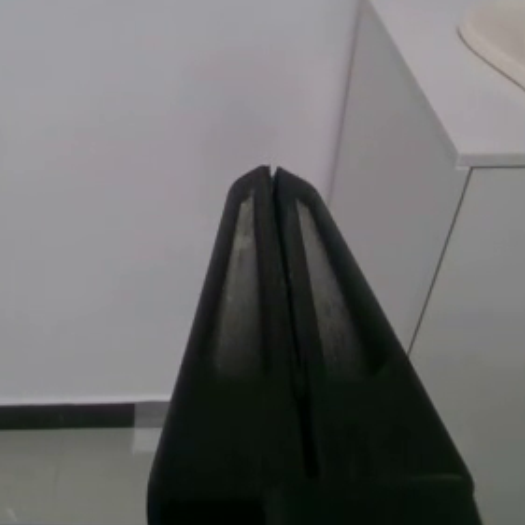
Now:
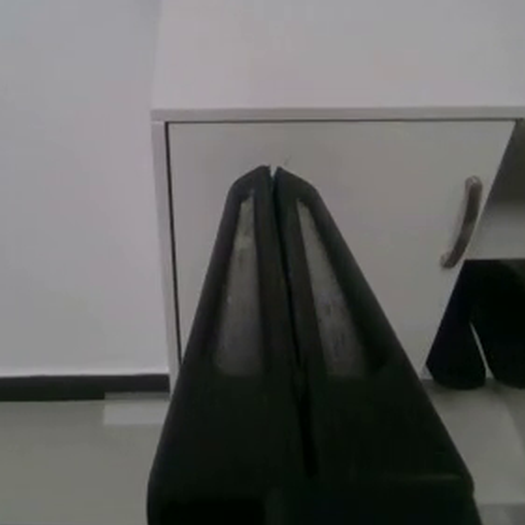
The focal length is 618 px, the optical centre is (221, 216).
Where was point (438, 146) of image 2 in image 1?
out of view
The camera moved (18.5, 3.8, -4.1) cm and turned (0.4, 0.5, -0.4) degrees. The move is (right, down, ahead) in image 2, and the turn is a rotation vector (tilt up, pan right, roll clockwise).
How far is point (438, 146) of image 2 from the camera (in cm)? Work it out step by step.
Match in image 1: out of view, so can't triangulate
Depth by eye ≈ 44.1 cm
